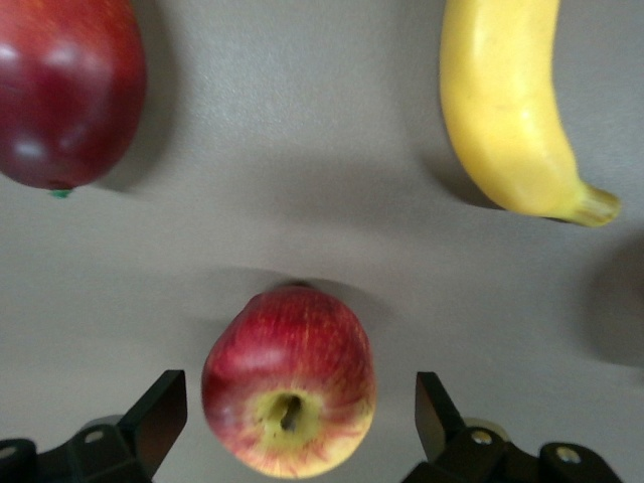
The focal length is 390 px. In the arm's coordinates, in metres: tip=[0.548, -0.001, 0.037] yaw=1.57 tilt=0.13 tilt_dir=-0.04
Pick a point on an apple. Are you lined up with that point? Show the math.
Apple: pixel (290, 393)
Going straight down, the gripper lands at: (300, 393)
Offset right in the picture ~ -0.003 m
Offset up in the picture ~ 0.010 m
Picture right, in the arm's axes = (cos(yaw), sin(yaw)) = (cos(1.57), sin(1.57)) = (0.001, 1.000)
Picture up, in the arm's axes = (-sin(yaw), cos(yaw)) = (-1.000, 0.001)
Move = offset right * picture right + offset up * picture up = -0.003 * (0.001, 1.000) + 0.010 * (-1.000, 0.001) = (-0.010, -0.003) m
Target = tip + move = (0.548, -0.001) + (-0.010, -0.003) = (0.538, -0.004) m
Length of the move = sqrt((-0.010)**2 + (-0.003)**2) = 0.010 m
Lined up (within 0.02 m)? 0.010 < 0.02, so yes
